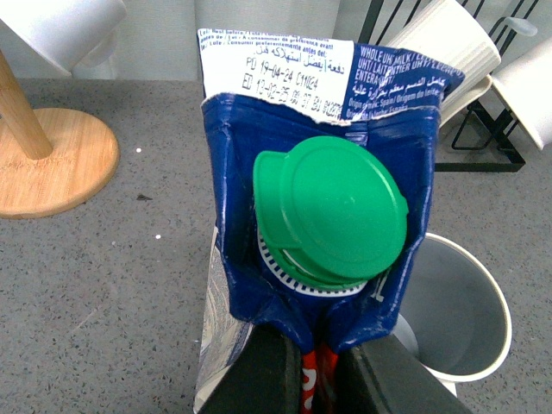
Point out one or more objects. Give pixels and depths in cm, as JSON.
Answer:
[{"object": "blue carton", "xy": [232, 189], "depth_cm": 7.2}, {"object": "cup", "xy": [457, 302], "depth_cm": 21.7}]

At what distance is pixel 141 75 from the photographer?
0.41 metres

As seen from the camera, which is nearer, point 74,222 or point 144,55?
point 74,222

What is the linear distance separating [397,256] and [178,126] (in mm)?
349

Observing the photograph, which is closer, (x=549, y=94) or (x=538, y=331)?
(x=538, y=331)

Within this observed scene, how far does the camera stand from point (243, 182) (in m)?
0.07

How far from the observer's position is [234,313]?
0.07 m

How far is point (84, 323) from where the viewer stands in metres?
0.24

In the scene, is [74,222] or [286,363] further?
[74,222]

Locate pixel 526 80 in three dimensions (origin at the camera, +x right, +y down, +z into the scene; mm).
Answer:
(235, -123, 319)

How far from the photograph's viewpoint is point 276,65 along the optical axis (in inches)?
3.04

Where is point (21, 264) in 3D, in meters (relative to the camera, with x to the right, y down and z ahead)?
(-0.191, 0.039, 0.258)

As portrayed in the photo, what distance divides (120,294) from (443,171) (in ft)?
1.17

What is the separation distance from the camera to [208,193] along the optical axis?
0.32 m

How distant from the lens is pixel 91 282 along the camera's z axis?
0.26m

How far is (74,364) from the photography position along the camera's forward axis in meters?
0.22

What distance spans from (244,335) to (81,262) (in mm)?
239

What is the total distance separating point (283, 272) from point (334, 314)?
0.59 inches
